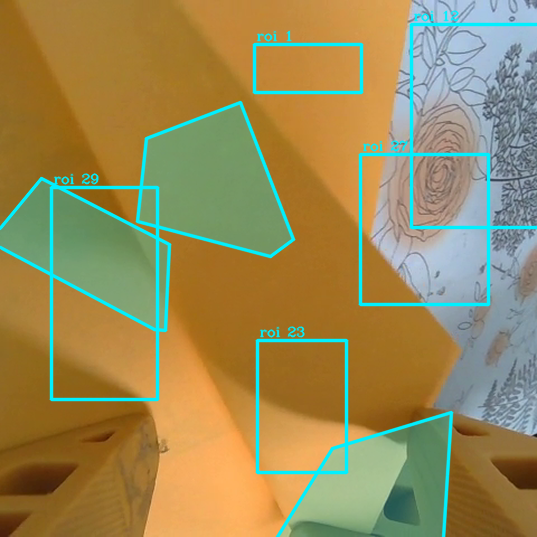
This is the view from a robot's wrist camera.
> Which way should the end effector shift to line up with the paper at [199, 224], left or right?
left
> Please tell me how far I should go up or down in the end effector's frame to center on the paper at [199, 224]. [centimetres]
up 4.6 centimeters
